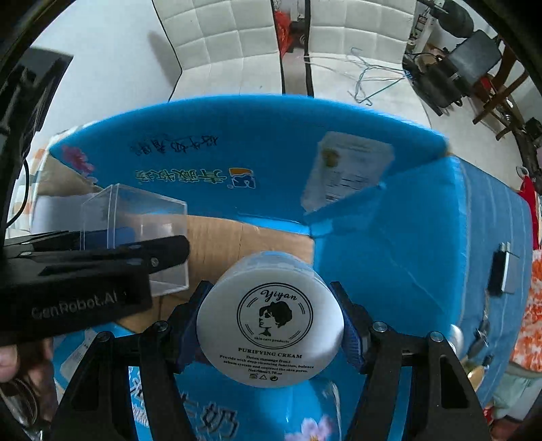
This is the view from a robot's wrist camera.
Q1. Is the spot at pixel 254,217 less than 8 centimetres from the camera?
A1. no

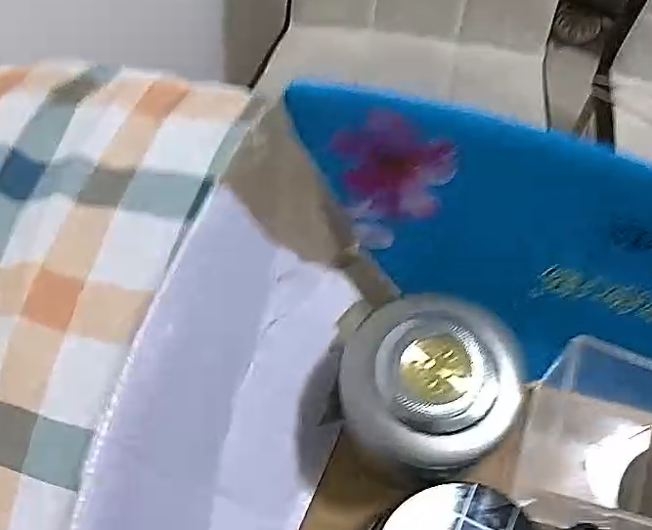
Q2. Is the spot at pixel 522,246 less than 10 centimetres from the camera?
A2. no

